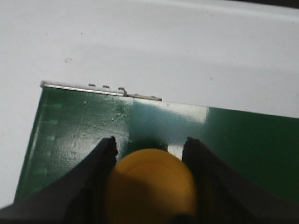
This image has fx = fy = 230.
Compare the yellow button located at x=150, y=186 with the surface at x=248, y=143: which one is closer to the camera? Of the yellow button located at x=150, y=186 and the surface at x=248, y=143, nearest the camera position is the yellow button located at x=150, y=186.
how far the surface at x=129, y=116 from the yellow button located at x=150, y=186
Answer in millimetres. The estimated distance from the yellow button located at x=150, y=186 to the surface at x=129, y=116 is 114 millimeters.
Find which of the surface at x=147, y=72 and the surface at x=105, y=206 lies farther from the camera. As for the surface at x=147, y=72 and the surface at x=105, y=206, the farther away is the surface at x=147, y=72.
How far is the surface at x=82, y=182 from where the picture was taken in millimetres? The camera's distance to the surface at x=82, y=182 comes out to 77 millimeters.
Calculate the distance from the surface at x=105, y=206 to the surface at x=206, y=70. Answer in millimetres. distance from the surface at x=105, y=206 to the surface at x=206, y=70 is roughly 227 millimeters
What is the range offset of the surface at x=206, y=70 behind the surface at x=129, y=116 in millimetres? The distance from the camera to the surface at x=206, y=70 minus the distance to the surface at x=129, y=116 comes out to 83 millimeters.
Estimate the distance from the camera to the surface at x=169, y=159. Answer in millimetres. The surface at x=169, y=159 sits 105 millimeters from the camera.
